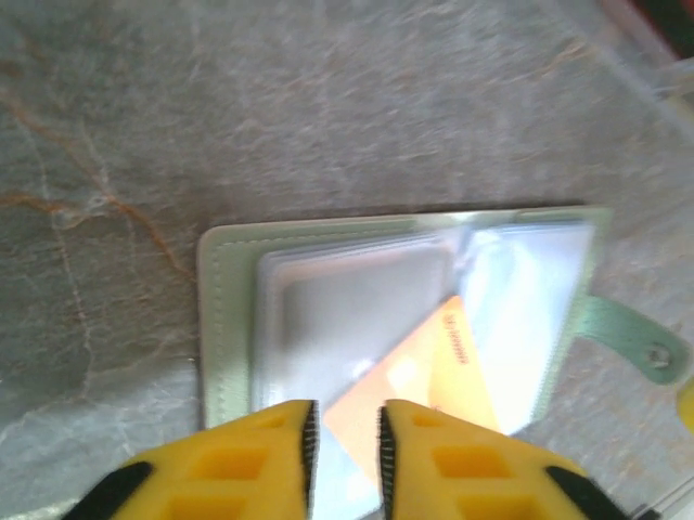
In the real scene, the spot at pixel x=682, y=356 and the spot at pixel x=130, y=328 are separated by 185 millimetres, point to point.
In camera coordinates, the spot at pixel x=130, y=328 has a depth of 90 millimetres.
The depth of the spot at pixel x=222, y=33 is 79 millimetres.
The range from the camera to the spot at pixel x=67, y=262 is 79 millimetres.
